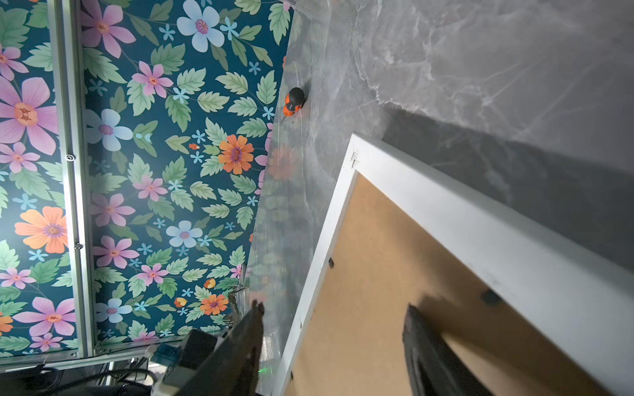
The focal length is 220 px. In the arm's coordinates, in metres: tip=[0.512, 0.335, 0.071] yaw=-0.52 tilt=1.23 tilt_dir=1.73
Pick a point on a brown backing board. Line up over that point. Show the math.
Brown backing board: pixel (395, 268)
Spot straight below the gripper: (418, 309)
Gap right in the picture ≈ 0.002 m
Gap up in the picture ≈ 0.019 m
Picture right, in the arm's axes = (cos(yaw), sin(yaw)) = (cos(-0.52), sin(-0.52)) = (0.868, -0.497)
Picture up, in the arm's axes = (-sin(yaw), cos(yaw)) = (0.497, 0.868)
Move = gap right × picture right + gap up × picture up = 0.002 × (0.868, -0.497) + 0.019 × (0.497, 0.868) = (0.011, 0.015) m
Target = tip + move = (0.512, 0.335) + (0.011, 0.015) = (0.523, 0.350) m
Length of the move = √(0.011² + 0.015²) = 0.019 m
Lined up already (within 0.02 m)? 0.019 < 0.02, so yes
